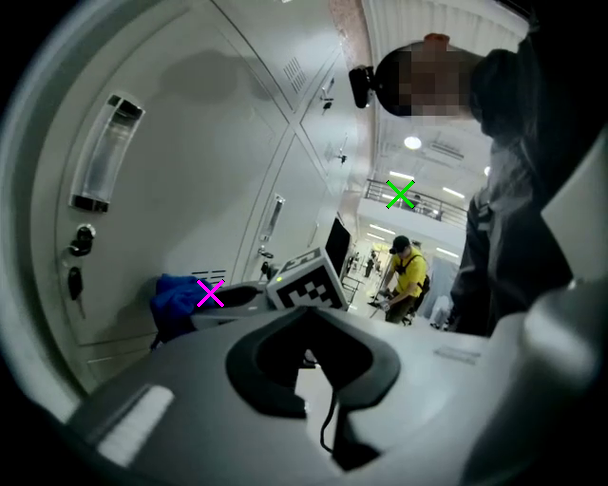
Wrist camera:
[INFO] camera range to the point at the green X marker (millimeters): 3889
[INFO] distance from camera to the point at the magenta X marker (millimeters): 155
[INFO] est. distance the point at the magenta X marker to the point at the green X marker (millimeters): 5099
